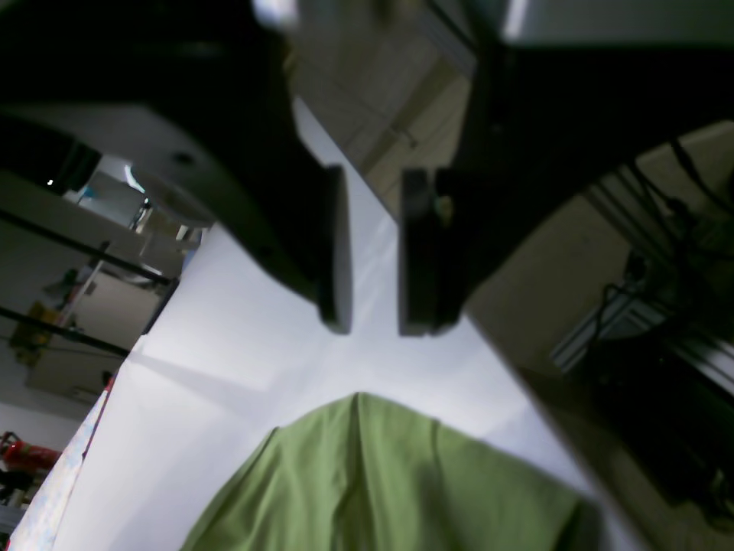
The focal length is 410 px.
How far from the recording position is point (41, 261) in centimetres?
371.5

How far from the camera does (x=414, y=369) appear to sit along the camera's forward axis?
209 mm

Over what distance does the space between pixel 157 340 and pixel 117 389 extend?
0.19 meters

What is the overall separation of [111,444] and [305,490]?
2.007 ft

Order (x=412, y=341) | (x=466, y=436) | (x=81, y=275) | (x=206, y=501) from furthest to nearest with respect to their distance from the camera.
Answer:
(x=81, y=275) → (x=206, y=501) → (x=412, y=341) → (x=466, y=436)

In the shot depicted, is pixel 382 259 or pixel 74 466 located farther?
pixel 74 466

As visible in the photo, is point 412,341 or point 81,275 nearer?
point 412,341

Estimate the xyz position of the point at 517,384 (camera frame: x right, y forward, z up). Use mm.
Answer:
(59, 158, -43)

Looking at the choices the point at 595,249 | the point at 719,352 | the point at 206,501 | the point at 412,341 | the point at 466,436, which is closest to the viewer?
the point at 466,436

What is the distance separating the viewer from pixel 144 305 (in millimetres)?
3953

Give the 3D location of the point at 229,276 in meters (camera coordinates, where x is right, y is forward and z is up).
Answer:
(-0.200, 0.601, -0.002)

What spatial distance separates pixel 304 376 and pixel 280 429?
0.126ft

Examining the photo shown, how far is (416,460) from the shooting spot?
171mm

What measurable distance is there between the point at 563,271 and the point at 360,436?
0.98 m

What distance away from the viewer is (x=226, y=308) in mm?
539

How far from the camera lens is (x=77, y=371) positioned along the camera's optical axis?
3558 millimetres

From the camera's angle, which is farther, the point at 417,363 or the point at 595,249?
the point at 595,249

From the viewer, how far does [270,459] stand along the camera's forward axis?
26.7 centimetres

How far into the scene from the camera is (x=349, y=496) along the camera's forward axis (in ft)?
0.63

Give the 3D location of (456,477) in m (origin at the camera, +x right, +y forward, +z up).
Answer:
(0.034, 0.154, -0.076)

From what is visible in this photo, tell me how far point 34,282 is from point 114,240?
0.74 meters

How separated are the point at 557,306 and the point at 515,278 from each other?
170 mm

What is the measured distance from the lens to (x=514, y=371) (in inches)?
6.47
